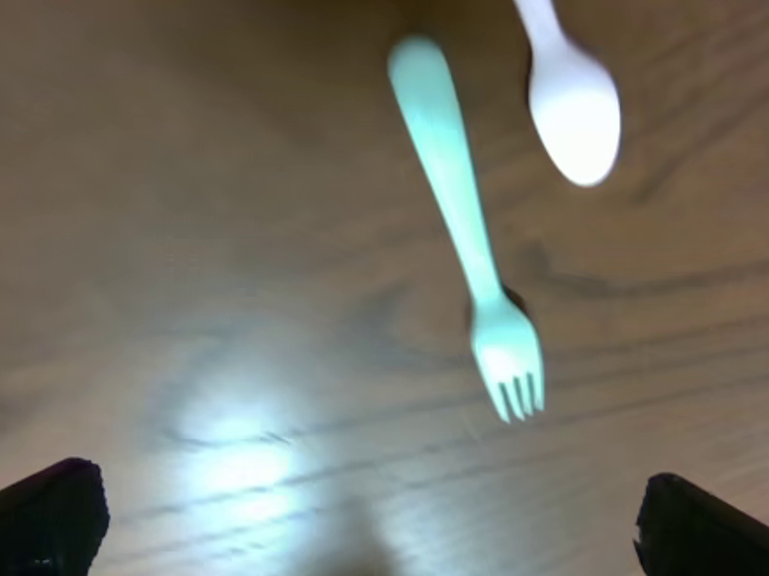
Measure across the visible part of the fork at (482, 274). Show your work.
True size ≈ 16.2 cm
Edge pixels: (405, 39), (528, 414)
Apparent size = sqrt((528 - 405)^2 + (414 - 39)^2) = 395 px
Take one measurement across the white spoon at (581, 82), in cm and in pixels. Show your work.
True size ≈ 3.1 cm
Edge pixels: (531, 91), (609, 78)
Apparent size = sqrt((609 - 531)^2 + (91 - 78)^2) = 79 px
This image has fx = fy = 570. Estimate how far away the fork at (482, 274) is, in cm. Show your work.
Depth = focal length * true size / apparent size = 570 * 16.2 / 395 = 23.4 cm
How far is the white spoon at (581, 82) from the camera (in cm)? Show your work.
Depth = focal length * true size / apparent size = 570 * 3.1 / 79 = 22.4 cm
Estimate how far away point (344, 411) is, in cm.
24.5
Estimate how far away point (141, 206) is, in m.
0.22
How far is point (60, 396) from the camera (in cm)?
23.7
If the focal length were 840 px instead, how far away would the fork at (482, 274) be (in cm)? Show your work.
Depth = focal length * true size / apparent size = 840 * 16.2 / 395 = 34.5 cm
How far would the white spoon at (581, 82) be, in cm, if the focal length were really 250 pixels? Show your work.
Depth = focal length * true size / apparent size = 250 * 3.1 / 79 = 9.8 cm
